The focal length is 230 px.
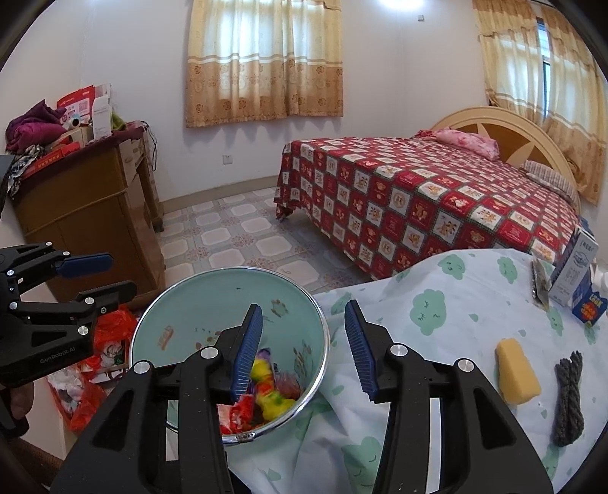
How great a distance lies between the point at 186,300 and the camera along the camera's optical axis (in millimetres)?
287

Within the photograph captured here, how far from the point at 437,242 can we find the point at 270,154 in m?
1.844

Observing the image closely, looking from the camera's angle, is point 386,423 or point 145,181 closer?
point 386,423

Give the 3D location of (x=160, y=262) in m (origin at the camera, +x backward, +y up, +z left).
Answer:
(-1.079, -0.067, 0.736)

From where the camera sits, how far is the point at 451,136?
64.70 inches

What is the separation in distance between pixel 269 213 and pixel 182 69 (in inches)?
56.49

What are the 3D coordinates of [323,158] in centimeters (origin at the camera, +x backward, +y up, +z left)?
(-102.5, 41.9, -10.3)

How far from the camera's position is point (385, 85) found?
85.78 inches

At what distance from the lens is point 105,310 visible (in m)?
0.115

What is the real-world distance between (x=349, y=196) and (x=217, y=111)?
140.4 cm

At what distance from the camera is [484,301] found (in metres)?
0.226

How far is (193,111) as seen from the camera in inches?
57.49

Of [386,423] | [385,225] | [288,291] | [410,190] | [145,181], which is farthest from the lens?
[145,181]

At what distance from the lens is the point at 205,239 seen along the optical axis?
1475 mm

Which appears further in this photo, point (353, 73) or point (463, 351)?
point (353, 73)

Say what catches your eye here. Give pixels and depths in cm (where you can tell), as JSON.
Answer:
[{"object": "wooden cabinet", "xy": [87, 205]}, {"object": "yellow sponge", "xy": [517, 376]}, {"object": "cloud-print cloth", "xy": [437, 323], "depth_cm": 20.8}, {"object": "yellow bag", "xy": [266, 388]}, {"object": "pale green trash bin", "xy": [213, 296], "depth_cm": 31.3}, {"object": "bed", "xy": [418, 190], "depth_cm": 63.2}]

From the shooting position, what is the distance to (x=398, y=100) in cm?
236.7

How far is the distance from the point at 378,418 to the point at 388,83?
313.1cm
